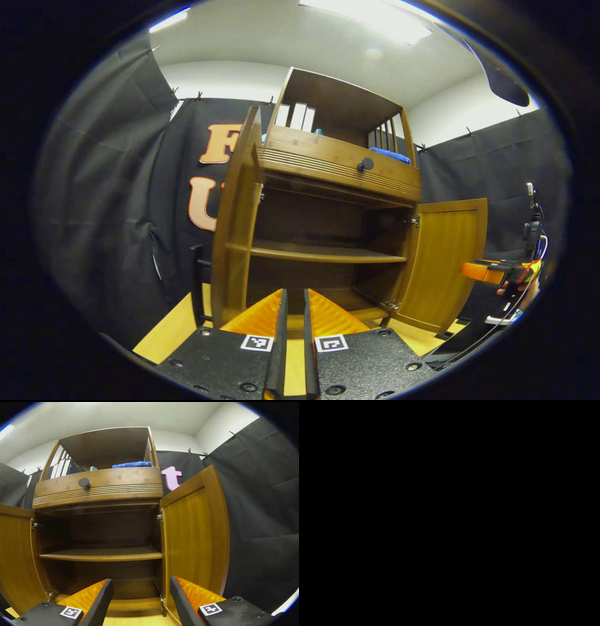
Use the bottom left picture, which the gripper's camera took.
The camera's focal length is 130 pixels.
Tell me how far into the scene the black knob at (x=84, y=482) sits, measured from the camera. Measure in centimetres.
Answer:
Approx. 36.5 centimetres
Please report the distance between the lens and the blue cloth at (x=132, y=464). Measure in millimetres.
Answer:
Approx. 498 millimetres
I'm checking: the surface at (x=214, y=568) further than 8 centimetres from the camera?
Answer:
Yes
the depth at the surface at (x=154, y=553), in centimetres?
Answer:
Approx. 48.8 centimetres
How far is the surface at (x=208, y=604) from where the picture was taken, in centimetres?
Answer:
Approx. 6.2 centimetres
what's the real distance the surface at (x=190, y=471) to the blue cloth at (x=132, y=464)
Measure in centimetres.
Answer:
Approx. 85.2 centimetres
